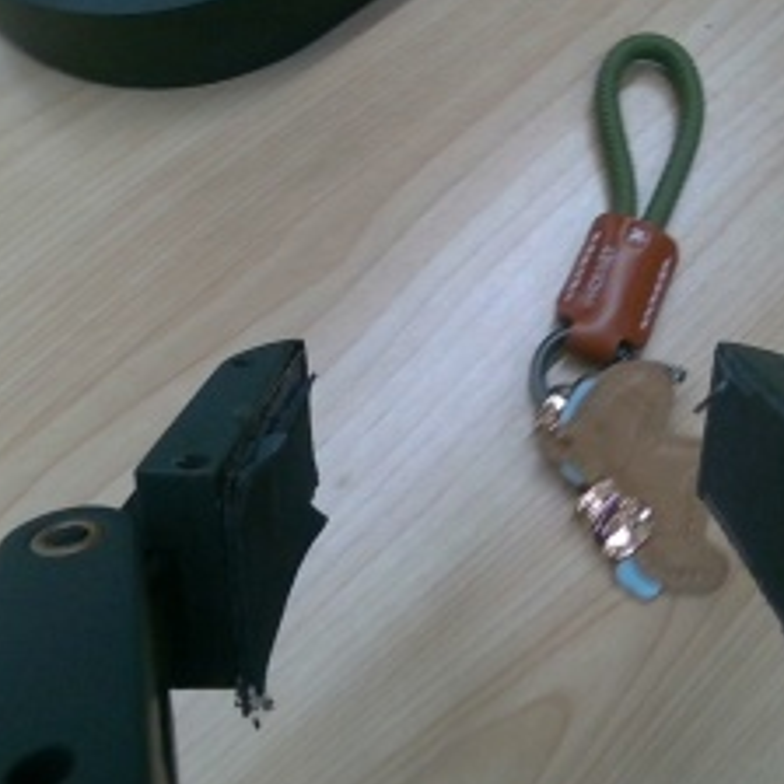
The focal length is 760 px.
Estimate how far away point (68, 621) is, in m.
0.064
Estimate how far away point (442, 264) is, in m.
0.214
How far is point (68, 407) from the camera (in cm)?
20.4
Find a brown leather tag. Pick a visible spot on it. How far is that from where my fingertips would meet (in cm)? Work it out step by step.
Where the fingertips would meet: at (530, 423), depth ~ 11.2 cm
Brown leather tag: at (607, 302), depth ~ 19.8 cm
Ahead = object depth - fingertip depth = 19.8 - 11.2 = 8.6 cm
Right of the fingertips ~ 2.8 cm
Down from the fingertips ~ -3.0 cm
Distance = sqrt(ahead**2 + right**2 + down**2) = sqrt(8.6**2 + 2.8**2 + (-3.0)**2) = 9.5 cm
